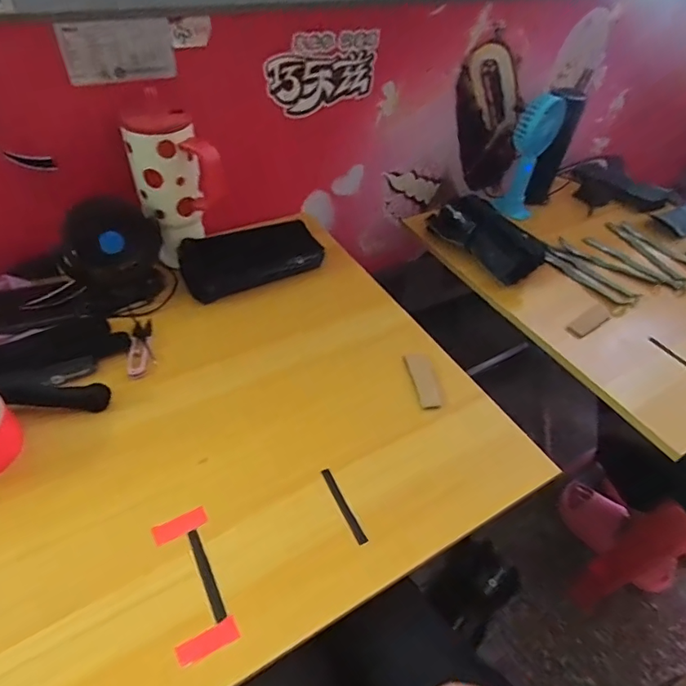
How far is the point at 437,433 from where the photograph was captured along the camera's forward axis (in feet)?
1.910

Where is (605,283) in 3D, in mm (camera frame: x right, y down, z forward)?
(480, -108, 864)

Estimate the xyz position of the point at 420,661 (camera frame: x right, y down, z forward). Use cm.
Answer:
(7.1, 29.5, 43.7)

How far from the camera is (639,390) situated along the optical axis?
0.976 meters

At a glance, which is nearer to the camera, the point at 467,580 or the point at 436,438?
the point at 436,438

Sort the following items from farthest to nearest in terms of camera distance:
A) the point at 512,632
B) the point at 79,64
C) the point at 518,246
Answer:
the point at 512,632
the point at 518,246
the point at 79,64

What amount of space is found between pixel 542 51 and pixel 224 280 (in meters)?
0.654

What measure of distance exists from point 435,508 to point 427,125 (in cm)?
66.1

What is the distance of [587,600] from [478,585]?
1.040 feet

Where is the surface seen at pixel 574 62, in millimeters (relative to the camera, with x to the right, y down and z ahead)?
(448, -543, 914)

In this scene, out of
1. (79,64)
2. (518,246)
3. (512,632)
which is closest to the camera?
(79,64)

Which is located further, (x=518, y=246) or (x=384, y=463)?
(x=518, y=246)

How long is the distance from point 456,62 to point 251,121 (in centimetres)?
36.6

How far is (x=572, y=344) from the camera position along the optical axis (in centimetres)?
96.8

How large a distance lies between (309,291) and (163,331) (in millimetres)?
212

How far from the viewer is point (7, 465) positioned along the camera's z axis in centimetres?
46.8

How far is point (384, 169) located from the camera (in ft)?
2.963

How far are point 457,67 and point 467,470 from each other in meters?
0.656

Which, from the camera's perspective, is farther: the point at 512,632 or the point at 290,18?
the point at 512,632

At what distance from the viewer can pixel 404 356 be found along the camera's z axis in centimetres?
61.2

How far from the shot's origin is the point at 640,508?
93.9 cm

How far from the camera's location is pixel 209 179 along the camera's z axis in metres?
0.627

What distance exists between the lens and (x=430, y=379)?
59.0 centimetres
